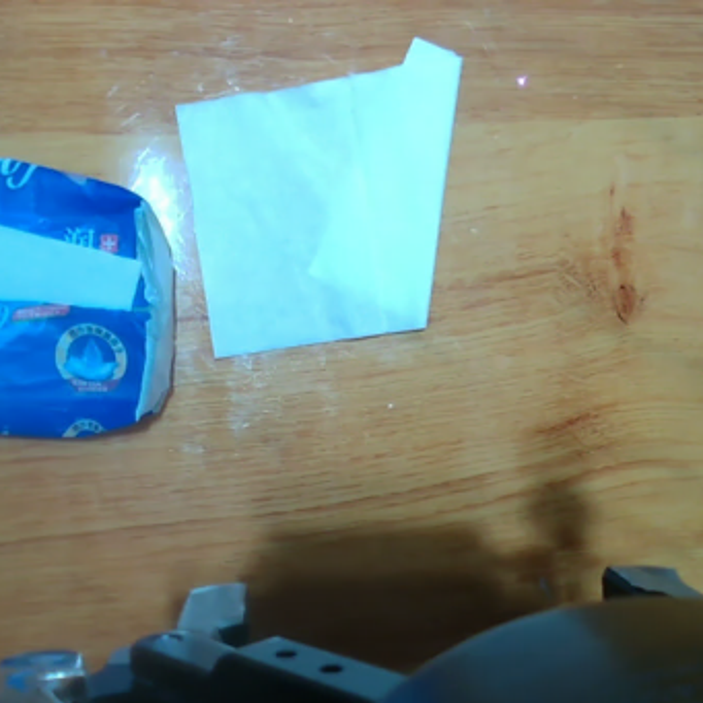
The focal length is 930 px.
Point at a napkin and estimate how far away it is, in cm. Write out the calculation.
Location: (314, 157)
Edges: (318, 84), (357, 336)
Apparent size = √((357 - 318)² + (336 - 84)²) = 255 px
True size ≈ 11.5 cm
Distance = focal length × true size / apparent size = 930 × 11.5 / 255 = 41.9 cm
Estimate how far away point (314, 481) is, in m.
0.428
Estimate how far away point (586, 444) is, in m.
0.427
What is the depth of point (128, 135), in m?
0.423
